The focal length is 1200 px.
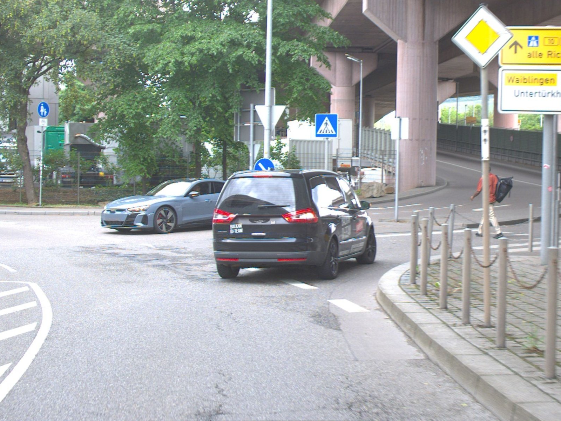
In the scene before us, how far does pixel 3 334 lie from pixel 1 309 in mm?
2604

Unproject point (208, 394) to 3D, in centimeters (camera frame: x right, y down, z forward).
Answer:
(-54, 137, 904)

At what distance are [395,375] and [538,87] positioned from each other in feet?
30.9

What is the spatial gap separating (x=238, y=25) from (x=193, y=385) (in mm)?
36463

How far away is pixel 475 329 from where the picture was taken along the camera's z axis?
1114 centimetres

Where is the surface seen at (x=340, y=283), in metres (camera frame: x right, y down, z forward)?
(0.92, 1.10, 18.26)

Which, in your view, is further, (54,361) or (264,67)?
(264,67)

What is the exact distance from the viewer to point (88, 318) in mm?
14259

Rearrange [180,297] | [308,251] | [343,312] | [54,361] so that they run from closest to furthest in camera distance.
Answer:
[54,361], [343,312], [180,297], [308,251]

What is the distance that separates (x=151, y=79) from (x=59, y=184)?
779cm

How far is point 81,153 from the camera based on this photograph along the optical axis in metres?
54.0

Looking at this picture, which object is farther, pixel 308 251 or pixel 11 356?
pixel 308 251

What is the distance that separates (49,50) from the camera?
146 ft

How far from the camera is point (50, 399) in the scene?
29.4 feet

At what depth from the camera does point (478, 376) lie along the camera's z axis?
8729 mm

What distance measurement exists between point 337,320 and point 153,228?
57.6 ft

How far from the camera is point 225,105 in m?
47.5

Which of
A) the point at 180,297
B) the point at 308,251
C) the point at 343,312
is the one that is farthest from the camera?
the point at 308,251

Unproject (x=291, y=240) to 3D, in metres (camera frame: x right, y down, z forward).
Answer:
(0.16, 0.45, 17.78)

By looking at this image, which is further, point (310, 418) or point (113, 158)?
point (113, 158)

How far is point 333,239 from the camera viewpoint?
17844 mm

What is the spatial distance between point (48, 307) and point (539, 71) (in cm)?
822

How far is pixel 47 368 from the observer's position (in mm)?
10439
